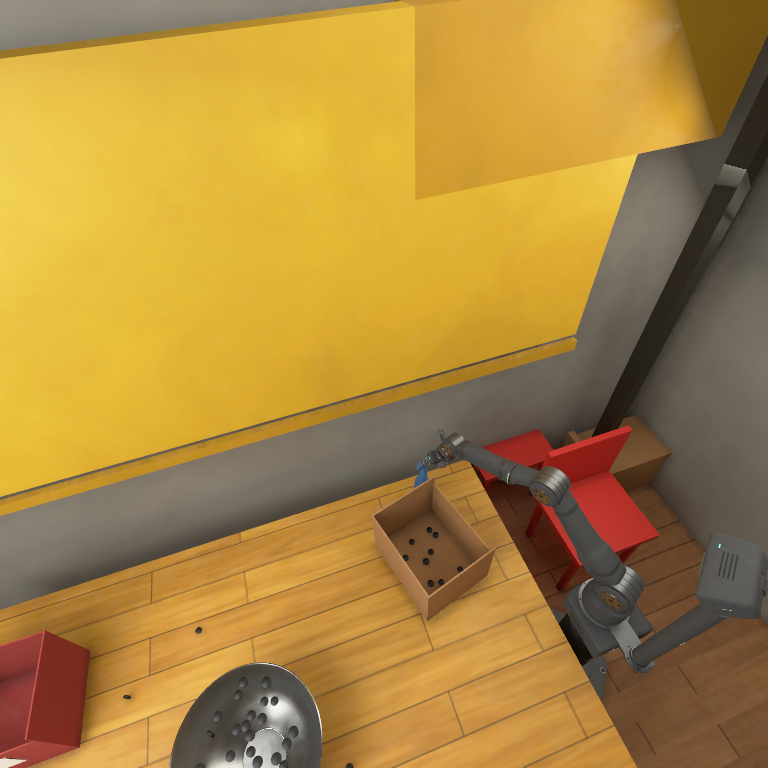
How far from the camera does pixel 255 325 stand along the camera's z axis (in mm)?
1313

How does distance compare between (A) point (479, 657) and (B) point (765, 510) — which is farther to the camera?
(B) point (765, 510)

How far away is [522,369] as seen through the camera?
84.58 inches

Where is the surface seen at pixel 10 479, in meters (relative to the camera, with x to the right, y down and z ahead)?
(-1.184, 0.303, 1.422)

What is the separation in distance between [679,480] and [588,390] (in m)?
0.78

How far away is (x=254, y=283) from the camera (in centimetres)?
121.8

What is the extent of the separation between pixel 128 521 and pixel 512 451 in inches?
76.49

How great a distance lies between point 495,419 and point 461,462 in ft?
1.21

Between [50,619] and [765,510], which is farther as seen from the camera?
[765,510]

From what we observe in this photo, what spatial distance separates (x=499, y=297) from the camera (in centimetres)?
155.1

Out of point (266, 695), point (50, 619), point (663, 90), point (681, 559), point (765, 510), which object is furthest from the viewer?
point (681, 559)

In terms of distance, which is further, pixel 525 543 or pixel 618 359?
pixel 525 543

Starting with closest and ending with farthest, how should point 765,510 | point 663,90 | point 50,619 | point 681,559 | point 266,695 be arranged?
1. point 663,90
2. point 266,695
3. point 50,619
4. point 765,510
5. point 681,559

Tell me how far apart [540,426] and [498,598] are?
3.728 feet

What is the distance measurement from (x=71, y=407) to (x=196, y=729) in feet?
3.48

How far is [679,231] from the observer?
1.83m

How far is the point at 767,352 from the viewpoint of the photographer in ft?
6.27

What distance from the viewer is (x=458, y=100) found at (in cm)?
105.6

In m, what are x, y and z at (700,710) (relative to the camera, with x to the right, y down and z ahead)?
(1.452, 1.498, 2.059)

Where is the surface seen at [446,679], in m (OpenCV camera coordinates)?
(0.219, 1.034, 1.570)

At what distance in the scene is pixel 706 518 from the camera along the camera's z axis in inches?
97.30

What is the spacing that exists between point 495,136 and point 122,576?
212.0 centimetres

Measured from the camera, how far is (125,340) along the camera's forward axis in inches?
47.77
